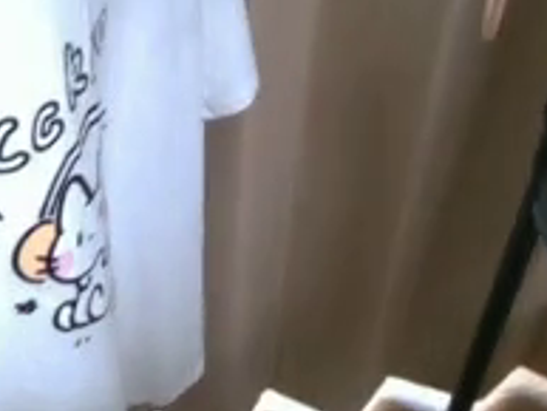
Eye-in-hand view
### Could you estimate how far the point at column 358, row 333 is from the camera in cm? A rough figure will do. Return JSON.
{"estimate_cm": 125}

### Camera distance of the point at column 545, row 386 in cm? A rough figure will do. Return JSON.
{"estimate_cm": 153}

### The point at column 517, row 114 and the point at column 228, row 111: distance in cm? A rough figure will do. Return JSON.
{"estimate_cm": 41}

